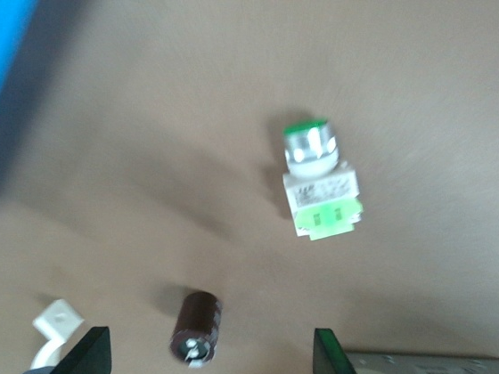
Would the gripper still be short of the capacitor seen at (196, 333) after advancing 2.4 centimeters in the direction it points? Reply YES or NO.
YES
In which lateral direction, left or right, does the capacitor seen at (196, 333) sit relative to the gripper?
Left
